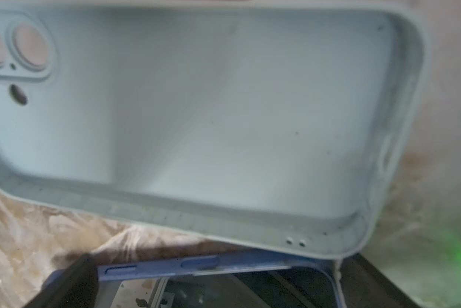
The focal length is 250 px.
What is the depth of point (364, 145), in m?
0.076
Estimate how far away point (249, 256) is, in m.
0.100
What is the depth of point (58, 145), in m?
0.102
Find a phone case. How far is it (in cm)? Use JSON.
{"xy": [177, 118], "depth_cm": 8.6}
